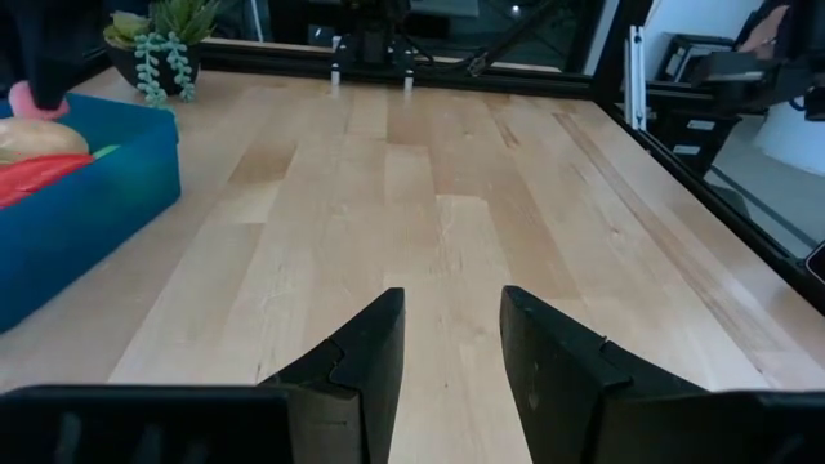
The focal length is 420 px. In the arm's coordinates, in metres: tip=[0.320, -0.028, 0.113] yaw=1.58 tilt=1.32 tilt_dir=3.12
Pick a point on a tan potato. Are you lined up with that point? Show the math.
Tan potato: pixel (32, 137)
Going straight down, the gripper lands: below the picture
Error right in the picture: about -0.254 m
Error up in the picture: about 0.177 m
Picture right, in the arm's axes = (cos(yaw), sin(yaw)) = (cos(1.58), sin(1.58)) = (-0.009, 1.000)
Picture up, in the arm's axes = (-sin(yaw), cos(yaw)) = (-1.000, -0.009)
Move = error right * picture right + error up * picture up = -0.254 * (-0.009, 1.000) + 0.177 * (-1.000, -0.009) = (-0.175, -0.256) m
Target = tip + move = (0.320, -0.028) + (-0.175, -0.256) = (0.145, -0.284) m
Distance to move = sqrt((-0.175)^2 + (-0.256)^2) = 0.310 m
Lined up (within 0.02 m)? 0.310 >= 0.02, so no
